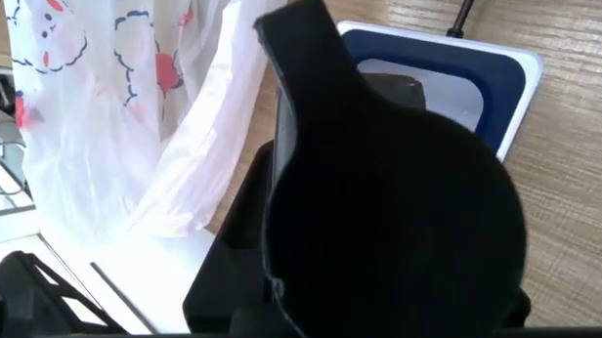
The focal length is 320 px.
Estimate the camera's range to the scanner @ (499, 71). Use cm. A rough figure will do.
12 centimetres or so.

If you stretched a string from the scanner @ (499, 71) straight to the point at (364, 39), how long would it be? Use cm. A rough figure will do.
The distance is about 6 centimetres.

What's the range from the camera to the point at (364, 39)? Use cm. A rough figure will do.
The depth is 15 centimetres.

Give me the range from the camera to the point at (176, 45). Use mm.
It's roughly 296 millimetres from the lens.

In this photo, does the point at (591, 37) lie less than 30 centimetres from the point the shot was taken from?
Yes

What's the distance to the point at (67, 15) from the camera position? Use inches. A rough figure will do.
9 inches, roughly.

